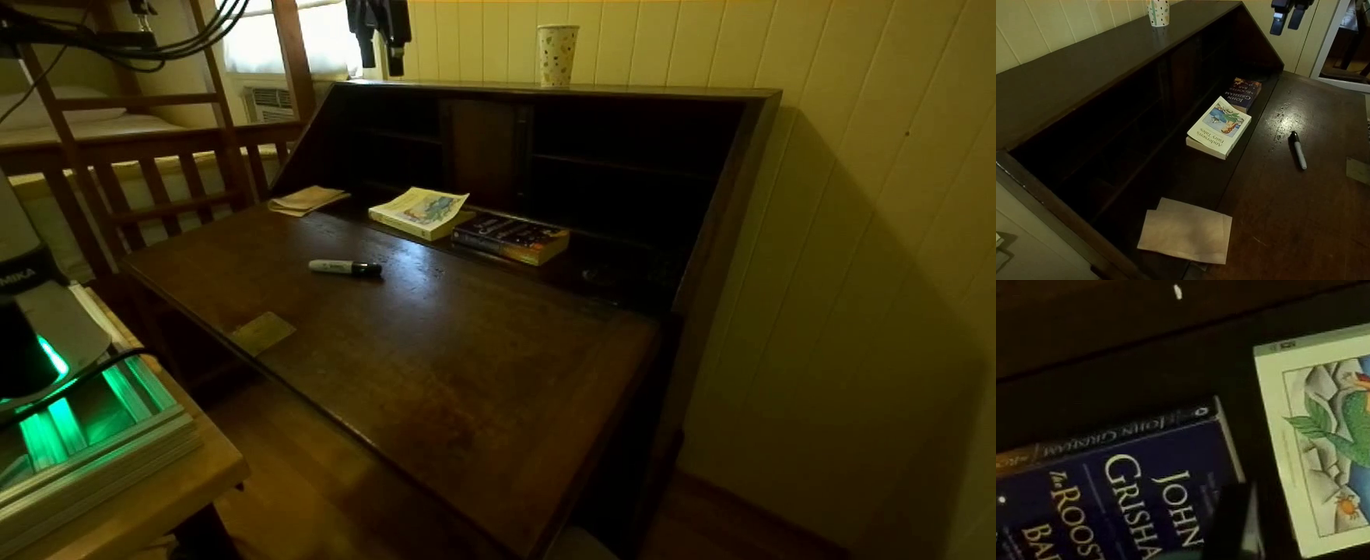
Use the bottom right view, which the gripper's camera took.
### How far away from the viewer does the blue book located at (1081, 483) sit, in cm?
Somewhere near 42.4 cm.

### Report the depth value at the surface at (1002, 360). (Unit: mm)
I'd say 450 mm.

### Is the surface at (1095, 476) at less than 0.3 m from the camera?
nope

